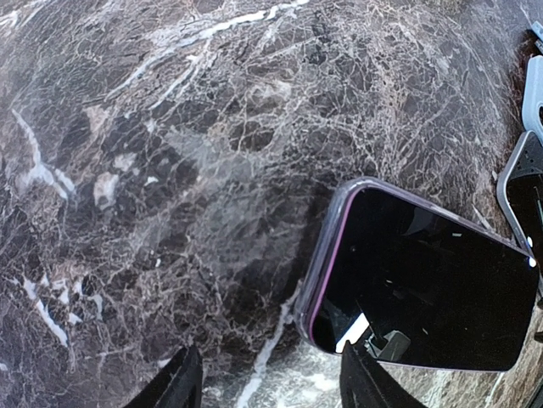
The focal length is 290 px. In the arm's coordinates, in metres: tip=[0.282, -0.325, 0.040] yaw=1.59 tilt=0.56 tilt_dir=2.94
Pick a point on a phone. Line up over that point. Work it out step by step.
Phone: pixel (410, 282)
Spot straight below the gripper: (263, 337)
Error right in the picture ≈ 0.060 m
Error up in the picture ≈ 0.022 m
Picture right, in the arm's axes = (cos(yaw), sin(yaw)) = (cos(1.59), sin(1.59)) = (-0.019, 1.000)
Picture up, in the arm's axes = (-sin(yaw), cos(yaw)) = (-1.000, -0.019)
Move = error right × picture right + error up × picture up = 0.060 × (-0.019, 1.000) + 0.022 × (-1.000, -0.019) = (-0.023, 0.060) m
New position = tip + move = (0.282, -0.325) + (-0.023, 0.060) = (0.259, -0.265) m
Distance to move = √((-0.023)² + 0.060²) = 0.064 m
Already lined up (within 0.02 m)? 0.064 ≥ 0.02, so no
